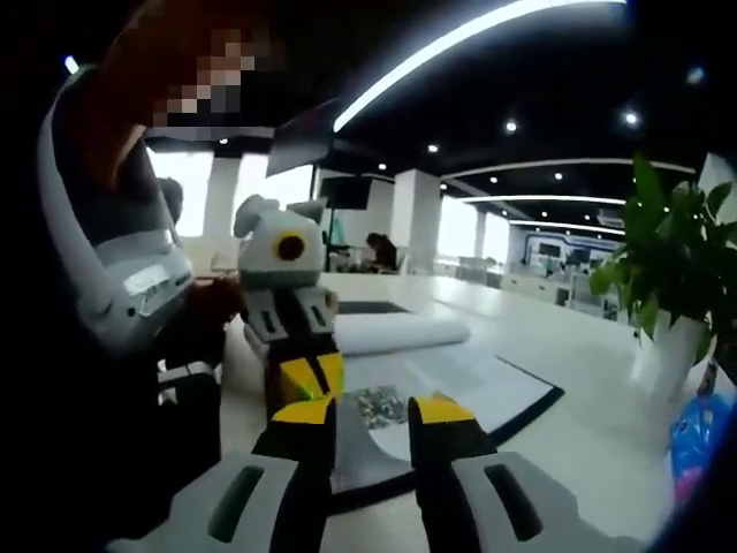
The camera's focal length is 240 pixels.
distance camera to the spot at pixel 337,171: 4.69m
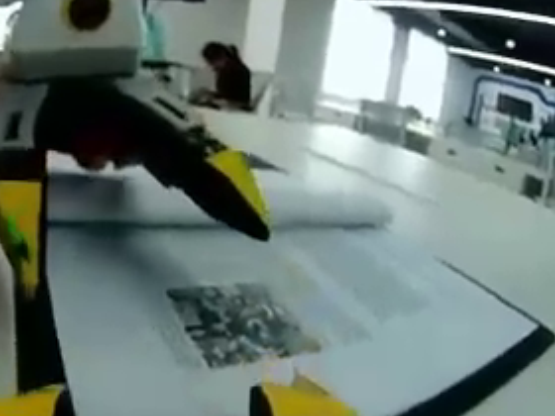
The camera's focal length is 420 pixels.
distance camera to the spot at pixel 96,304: 0.17m
